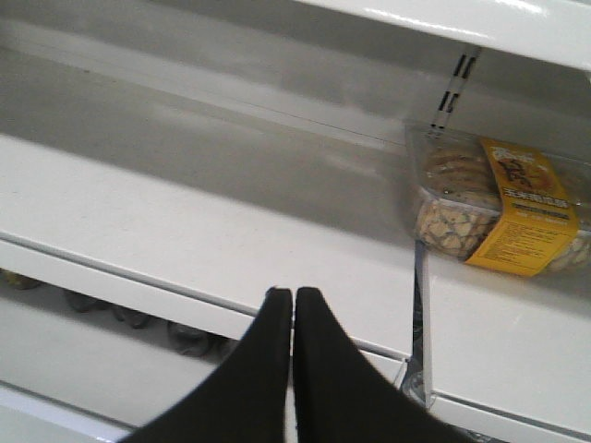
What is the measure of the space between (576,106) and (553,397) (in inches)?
14.29

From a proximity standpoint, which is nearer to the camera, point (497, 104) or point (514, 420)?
point (514, 420)

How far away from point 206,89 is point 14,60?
307 mm

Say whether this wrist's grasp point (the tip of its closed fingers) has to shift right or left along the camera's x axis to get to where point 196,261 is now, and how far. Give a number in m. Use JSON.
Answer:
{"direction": "left", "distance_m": 0.097}

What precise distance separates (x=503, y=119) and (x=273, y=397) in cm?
61.2

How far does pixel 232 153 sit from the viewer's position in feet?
1.963

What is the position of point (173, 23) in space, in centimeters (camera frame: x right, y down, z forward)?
(-17.3, -26.0, 64.4)

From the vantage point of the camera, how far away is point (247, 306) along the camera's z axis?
1.337 feet

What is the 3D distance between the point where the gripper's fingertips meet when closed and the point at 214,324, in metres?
0.313

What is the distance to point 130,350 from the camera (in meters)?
0.663

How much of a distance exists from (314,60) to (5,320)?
58.2cm

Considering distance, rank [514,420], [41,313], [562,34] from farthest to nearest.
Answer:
1. [41,313]
2. [514,420]
3. [562,34]

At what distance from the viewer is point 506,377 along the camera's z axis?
15.40 inches

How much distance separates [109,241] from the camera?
0.443 metres

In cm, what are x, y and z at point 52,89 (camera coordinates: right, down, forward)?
(-35.0, -17.1, 65.6)

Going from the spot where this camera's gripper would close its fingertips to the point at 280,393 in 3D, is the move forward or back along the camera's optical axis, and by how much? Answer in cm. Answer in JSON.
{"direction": "back", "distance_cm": 4.9}

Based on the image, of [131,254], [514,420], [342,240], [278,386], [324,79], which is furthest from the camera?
[324,79]

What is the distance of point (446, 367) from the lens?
387 mm

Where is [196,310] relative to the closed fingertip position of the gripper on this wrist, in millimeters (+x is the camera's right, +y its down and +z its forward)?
(-91, 63, 292)

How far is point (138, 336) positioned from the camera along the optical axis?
2.237ft

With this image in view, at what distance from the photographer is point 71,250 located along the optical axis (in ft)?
1.400

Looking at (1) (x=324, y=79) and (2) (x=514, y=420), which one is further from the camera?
(1) (x=324, y=79)

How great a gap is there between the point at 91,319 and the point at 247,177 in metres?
0.348

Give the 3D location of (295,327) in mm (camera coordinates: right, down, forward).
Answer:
(0, 26, 98)

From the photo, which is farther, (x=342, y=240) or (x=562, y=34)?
(x=342, y=240)

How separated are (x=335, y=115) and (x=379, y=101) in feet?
0.215

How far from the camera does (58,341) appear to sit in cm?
65.6
